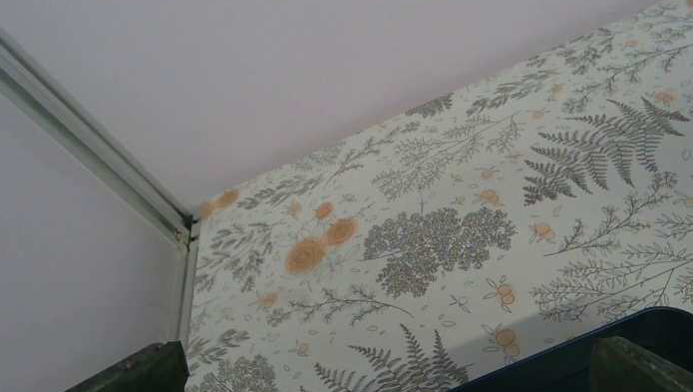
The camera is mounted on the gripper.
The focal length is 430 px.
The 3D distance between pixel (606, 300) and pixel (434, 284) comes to 0.121 meters.
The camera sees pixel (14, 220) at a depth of 0.356 meters.
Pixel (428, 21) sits 0.450 meters from the camera.
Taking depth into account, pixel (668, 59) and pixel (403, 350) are 0.374 meters apart.
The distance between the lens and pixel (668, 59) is 0.395 meters.
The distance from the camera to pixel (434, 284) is 0.333 meters.
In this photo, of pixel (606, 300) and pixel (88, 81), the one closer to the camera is pixel (606, 300).
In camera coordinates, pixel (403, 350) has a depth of 0.307 meters.
